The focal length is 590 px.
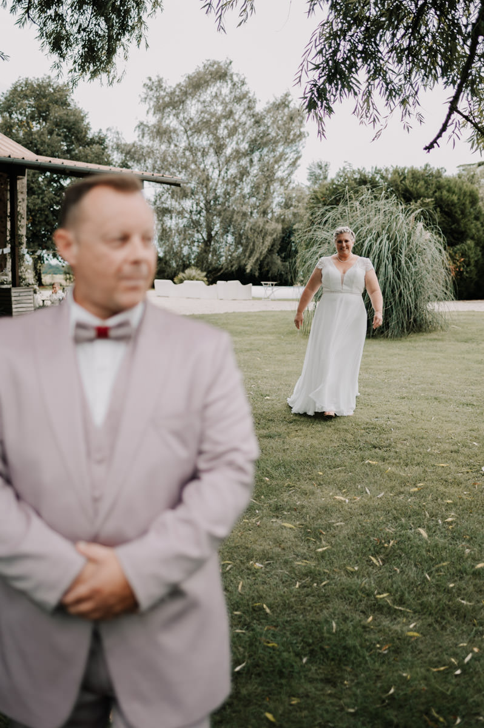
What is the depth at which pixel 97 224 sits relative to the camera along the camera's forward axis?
1263 millimetres

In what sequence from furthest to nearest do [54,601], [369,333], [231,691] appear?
[369,333]
[231,691]
[54,601]

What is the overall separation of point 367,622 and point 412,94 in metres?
3.48

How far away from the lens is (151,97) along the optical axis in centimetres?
3541

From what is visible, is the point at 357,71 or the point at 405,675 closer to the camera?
the point at 405,675

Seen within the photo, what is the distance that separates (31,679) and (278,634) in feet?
5.96

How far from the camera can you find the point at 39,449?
1275 millimetres

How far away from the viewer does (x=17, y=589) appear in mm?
1320

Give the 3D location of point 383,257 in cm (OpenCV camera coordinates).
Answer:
(311, -235, 1308)

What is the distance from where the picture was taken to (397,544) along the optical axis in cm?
387

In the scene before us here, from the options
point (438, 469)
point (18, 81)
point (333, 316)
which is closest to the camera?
point (438, 469)

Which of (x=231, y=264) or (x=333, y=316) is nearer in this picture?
(x=333, y=316)

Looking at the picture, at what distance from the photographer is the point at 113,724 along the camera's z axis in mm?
1408

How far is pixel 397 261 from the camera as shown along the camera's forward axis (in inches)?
527

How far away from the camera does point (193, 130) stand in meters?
35.8

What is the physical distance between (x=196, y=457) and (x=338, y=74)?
3427mm

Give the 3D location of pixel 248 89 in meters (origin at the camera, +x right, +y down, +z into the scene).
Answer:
(0.42, -16.54, 35.69)

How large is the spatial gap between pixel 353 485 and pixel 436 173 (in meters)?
21.0

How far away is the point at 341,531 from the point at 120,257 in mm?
3243

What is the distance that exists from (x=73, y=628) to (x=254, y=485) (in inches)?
143

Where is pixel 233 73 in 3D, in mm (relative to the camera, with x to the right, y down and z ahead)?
(-488, -17286, 35281)

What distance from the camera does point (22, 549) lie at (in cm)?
124

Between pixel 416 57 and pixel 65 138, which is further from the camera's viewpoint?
pixel 65 138
